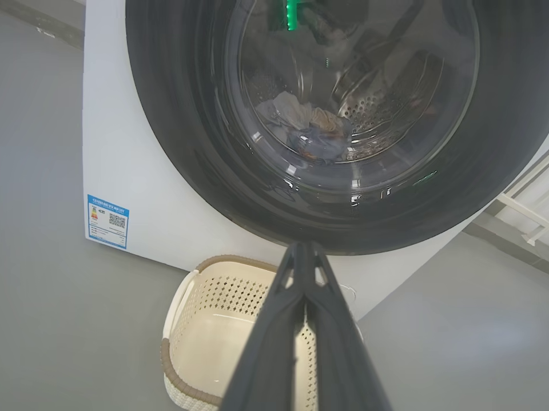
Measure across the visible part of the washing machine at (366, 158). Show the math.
Physical size ≈ 61.1 cm
Edges: (83, 158), (535, 158)
Apparent size = 535 - 83 = 452 px
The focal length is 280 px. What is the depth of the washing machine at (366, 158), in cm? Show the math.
Distance = focal length × physical size / apparent size = 280 × 61.1 / 452 = 37.8 cm
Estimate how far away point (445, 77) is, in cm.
32.6
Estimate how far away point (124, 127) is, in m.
0.376
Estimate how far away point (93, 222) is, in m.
0.485
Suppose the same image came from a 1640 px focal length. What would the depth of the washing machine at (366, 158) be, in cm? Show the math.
Distance = focal length × physical size / apparent size = 1640 × 61.1 / 452 = 221.7 cm
